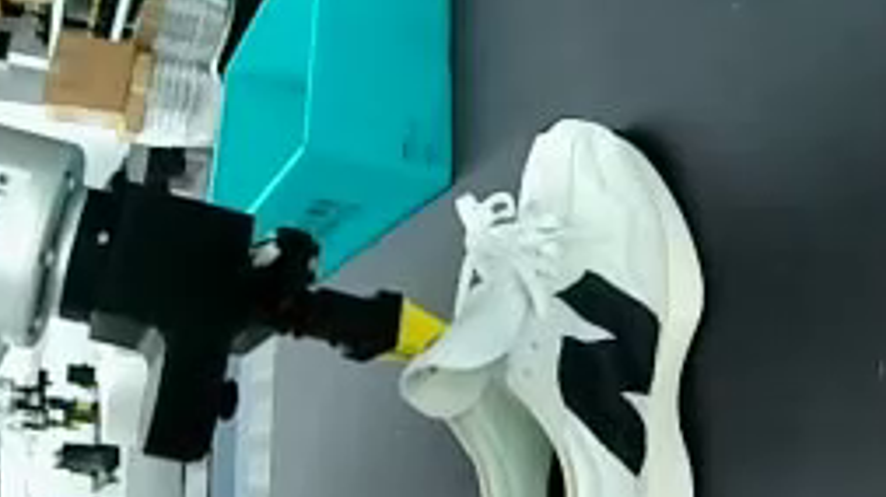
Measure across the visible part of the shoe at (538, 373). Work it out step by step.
True span ~ 14.0 cm
Endpoints: (411, 369), (677, 379)
Apparent span = sqrt((677 - 411)**2 + (379 - 369)**2) = 266 px
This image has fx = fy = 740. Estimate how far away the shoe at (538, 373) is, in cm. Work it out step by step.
Depth = focal length * true span / apparent span = 740 * 14.0 / 266 = 38.9 cm
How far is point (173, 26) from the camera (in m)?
2.83
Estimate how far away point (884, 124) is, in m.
0.28
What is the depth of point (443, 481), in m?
0.60
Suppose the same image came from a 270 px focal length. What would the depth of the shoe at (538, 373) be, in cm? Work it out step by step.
Depth = focal length * true span / apparent span = 270 * 14.0 / 266 = 14.2 cm
